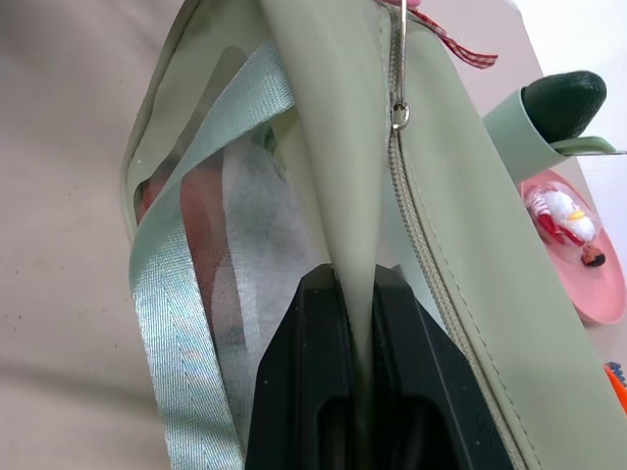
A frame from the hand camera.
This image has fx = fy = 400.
How far is it from the zipper near (x=399, y=173) over to the spot at (x=46, y=246), in millimeters? A rough figure will do.
162 mm
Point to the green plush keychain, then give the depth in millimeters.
I'd need a view that shows the green plush keychain, and this one doesn't.
Measure the spot at (x=466, y=273) to the spot at (x=332, y=73), straight line. Give it in millimeters. A rough figure will do.
56 mm
